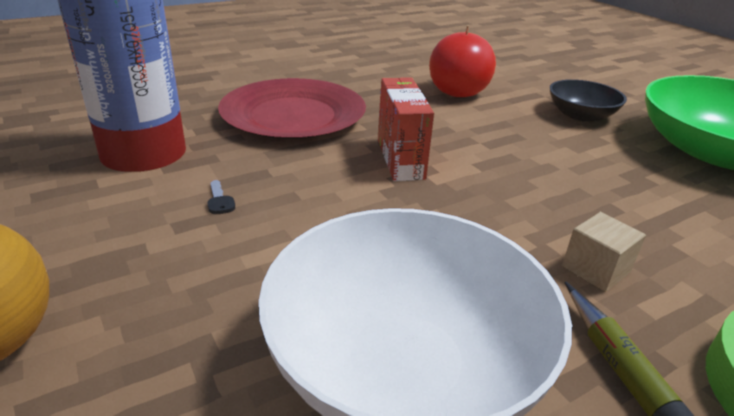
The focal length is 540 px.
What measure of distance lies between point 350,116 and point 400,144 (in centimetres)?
11.9

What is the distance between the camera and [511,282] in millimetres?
323

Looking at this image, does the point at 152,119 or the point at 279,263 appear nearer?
the point at 279,263

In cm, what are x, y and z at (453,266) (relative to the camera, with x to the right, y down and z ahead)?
(5.5, 3.8, 34.7)

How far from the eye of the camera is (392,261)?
1.158 ft

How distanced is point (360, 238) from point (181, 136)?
0.238 metres

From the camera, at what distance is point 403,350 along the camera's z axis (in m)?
0.313

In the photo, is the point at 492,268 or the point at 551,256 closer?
the point at 492,268

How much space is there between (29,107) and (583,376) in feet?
1.922

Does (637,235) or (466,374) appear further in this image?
(637,235)

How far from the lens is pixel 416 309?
340 millimetres

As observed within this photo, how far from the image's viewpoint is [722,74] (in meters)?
0.764

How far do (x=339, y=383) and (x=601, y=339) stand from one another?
0.155 meters

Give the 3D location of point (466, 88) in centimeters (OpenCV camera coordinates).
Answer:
(11.3, -13.6, 61.8)

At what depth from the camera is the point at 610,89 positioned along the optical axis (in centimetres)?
62.4

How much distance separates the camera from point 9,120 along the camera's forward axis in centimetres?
54.7

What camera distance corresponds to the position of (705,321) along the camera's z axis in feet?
1.146

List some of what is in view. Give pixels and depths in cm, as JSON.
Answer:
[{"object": "block", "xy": [602, 250], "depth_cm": 35.9}, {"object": "bowl", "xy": [586, 96], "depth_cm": 63.9}, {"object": "box", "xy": [404, 128], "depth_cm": 45.1}, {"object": "plate", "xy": [292, 107], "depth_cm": 59.2}]
